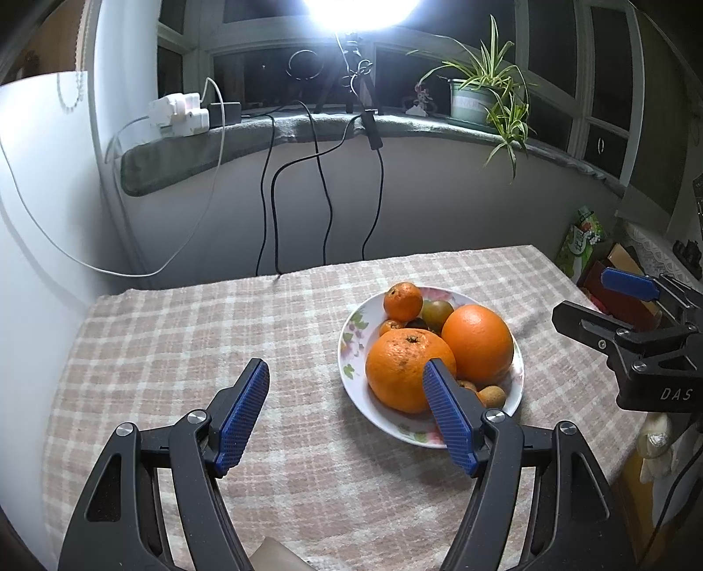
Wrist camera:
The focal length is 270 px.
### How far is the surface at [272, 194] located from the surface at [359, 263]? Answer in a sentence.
Taking depth into account, the surface at [272, 194] and the surface at [359, 263] are 19.0 cm apart.

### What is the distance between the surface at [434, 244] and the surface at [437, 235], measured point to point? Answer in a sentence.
In the real scene, the surface at [434, 244] and the surface at [437, 235] are separated by 2.2 cm, point to point.

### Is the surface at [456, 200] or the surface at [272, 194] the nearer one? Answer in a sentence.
Comparing the surface at [456, 200] with the surface at [272, 194], the nearer to the camera is the surface at [272, 194].

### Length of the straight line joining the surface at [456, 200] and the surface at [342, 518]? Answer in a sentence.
A straight line from the surface at [456, 200] to the surface at [342, 518] would be 55.6 cm long.

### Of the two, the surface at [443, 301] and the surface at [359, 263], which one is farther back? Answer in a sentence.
Checking the surface at [443, 301] against the surface at [359, 263], the farther from the camera turns out to be the surface at [359, 263].

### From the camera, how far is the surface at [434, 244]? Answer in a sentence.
Measured from the camera, the surface at [434, 244] is 56.4 cm away.

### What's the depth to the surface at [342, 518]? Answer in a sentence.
The surface at [342, 518] appears at a camera distance of 14.2 cm.

